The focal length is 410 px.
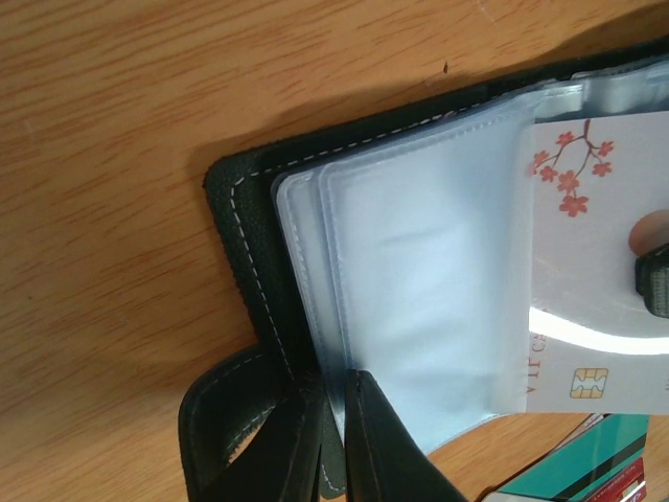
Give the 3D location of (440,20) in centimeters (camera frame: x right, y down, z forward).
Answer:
(2.0, -4.2, 7.5)

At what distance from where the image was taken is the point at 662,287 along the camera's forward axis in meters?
0.094

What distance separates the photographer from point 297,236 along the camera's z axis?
75 millimetres

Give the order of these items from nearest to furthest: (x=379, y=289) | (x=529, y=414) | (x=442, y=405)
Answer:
(x=379, y=289) < (x=442, y=405) < (x=529, y=414)

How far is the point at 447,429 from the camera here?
0.385 ft

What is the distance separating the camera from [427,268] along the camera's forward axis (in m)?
0.089

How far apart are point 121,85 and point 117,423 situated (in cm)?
6.8

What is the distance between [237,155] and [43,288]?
0.041 metres

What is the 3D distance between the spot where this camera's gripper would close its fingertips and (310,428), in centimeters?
2.5

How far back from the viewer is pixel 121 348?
8.0cm

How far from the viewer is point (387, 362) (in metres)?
0.096

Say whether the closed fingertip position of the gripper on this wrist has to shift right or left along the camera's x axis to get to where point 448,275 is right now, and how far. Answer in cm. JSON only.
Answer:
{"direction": "right", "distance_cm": 2.6}

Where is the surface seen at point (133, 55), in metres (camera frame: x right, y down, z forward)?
(-0.030, -0.029, 0.061)

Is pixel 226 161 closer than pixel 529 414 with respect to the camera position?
Yes

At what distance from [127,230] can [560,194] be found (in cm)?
9.1

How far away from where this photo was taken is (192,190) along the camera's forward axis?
0.072m

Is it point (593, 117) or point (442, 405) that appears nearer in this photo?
point (593, 117)

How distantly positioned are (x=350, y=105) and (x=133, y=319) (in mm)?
58

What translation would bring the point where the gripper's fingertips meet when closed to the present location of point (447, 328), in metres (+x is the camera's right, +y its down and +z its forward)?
(0.028, -0.014, 0.004)

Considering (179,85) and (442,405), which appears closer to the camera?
(179,85)

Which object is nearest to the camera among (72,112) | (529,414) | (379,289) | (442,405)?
(72,112)

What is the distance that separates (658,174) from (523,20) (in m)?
0.046

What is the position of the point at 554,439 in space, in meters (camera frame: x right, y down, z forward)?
(0.090, 0.077, 0.164)

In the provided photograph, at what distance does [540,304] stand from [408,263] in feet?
0.150

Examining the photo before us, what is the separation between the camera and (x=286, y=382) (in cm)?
9.1

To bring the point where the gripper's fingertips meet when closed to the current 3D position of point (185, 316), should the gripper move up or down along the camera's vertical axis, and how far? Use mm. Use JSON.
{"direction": "up", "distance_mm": 20}

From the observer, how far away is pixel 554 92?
0.085 metres
